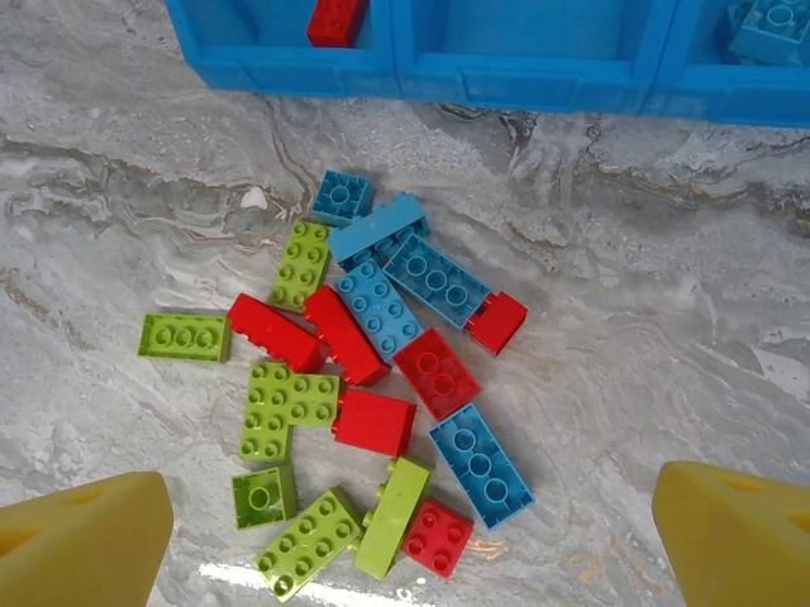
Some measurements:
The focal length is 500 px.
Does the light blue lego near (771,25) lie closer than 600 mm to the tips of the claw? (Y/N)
Y
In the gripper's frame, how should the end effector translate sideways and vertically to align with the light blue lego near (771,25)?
right by 217 mm, up by 97 mm
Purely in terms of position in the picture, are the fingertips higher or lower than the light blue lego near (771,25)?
lower
